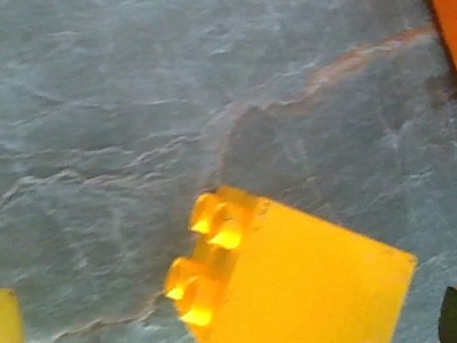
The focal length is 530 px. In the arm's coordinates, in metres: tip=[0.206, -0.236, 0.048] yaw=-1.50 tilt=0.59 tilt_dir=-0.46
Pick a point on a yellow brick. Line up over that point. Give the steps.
Yellow brick: pixel (293, 296)
Going straight down, the gripper lands at: (211, 300)
Offset right in the image ≈ 0.016 m
Offset up in the image ≈ 0.001 m
Image right, in the arm's axes = (cos(yaw), sin(yaw)) = (cos(-1.50), sin(-1.50)) = (0.071, -0.997)
Image up, in the arm's axes = (-sin(yaw), cos(yaw)) = (0.997, 0.071)
Move = offset right × image right + offset up × image up = 0.016 × (0.071, -0.997) + 0.001 × (0.997, 0.071) = (0.002, -0.016) m
Target = tip + move = (0.206, -0.236) + (0.002, -0.016) = (0.208, -0.252) m
Distance to move = √(0.002² + (-0.016)²) = 0.016 m
Already lined up (within 0.02 m)? 0.016 < 0.02, so yes
